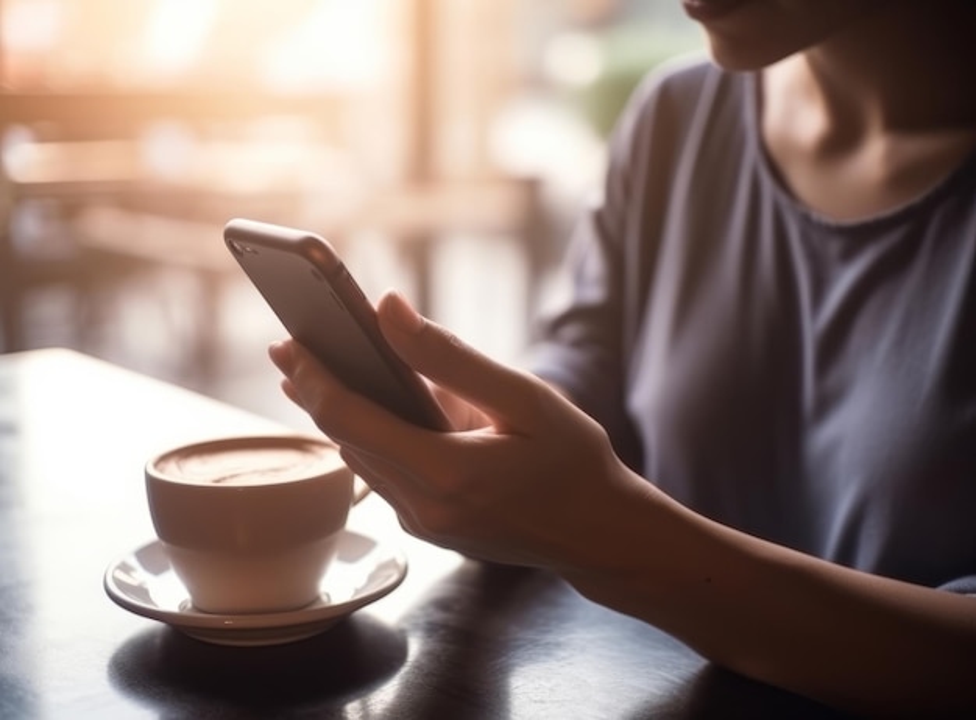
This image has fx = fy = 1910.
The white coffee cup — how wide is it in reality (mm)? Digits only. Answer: 93
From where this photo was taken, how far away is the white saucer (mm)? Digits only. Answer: 944
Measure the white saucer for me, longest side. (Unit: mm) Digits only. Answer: 143
